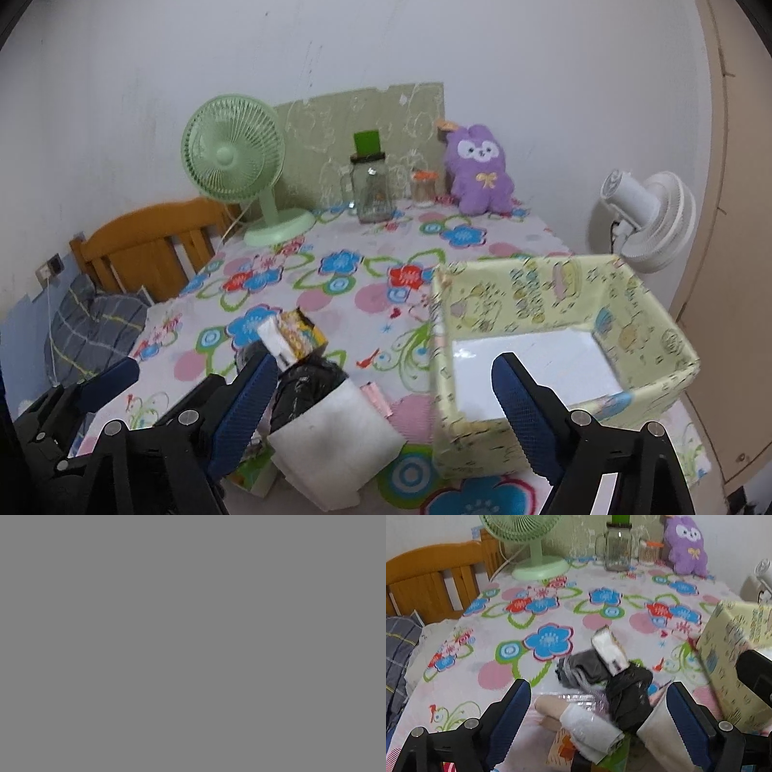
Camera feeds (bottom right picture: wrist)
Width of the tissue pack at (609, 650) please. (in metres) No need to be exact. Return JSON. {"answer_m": 0.03}
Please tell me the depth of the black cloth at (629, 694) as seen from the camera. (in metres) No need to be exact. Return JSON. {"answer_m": 0.21}
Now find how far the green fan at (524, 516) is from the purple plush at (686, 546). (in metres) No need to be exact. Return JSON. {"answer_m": 0.46}
